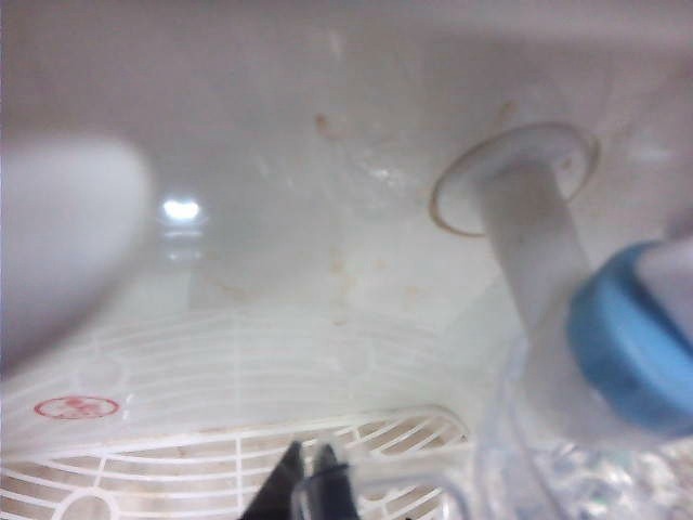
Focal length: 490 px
Q1. the spot at pixel column 225, row 203 further than 20 cm from cam
(a) Yes (b) No
A1. b

Q2. When you look at this photo, can you tell me which of the two, the spot at pixel column 405, row 424 or the spot at pixel column 492, row 125, is positioned farther away from the camera that took it?
(a) the spot at pixel column 492, row 125 (b) the spot at pixel column 405, row 424
A2. b

Q3. How far back from the lens is the spot at pixel column 436, row 138?
(a) 3.4 cm (b) 8.3 cm (c) 5.3 cm
A3. b

Q4. Checking: how far is the spot at pixel column 147, row 441 from my camera right now?
(a) 21.6 cm (b) 59.0 cm (c) 13.1 cm (d) 35.7 cm
A4. a

Q5. distance camera the spot at pixel column 575, row 143
(a) 55.3 cm (b) 16.5 cm (c) 30.2 cm (d) 9.0 cm
A5. d

Q6. how far away is the spot at pixel column 60, row 192 from the camera in this shot
(a) 7.8 cm (b) 4.9 cm
A6. a

Q7. Quick check: how far is the spot at pixel column 147, row 441 from the spot at pixel column 405, row 424?
(a) 6.8 cm (b) 2.2 cm (c) 11.9 cm (d) 3.8 cm
A7. c

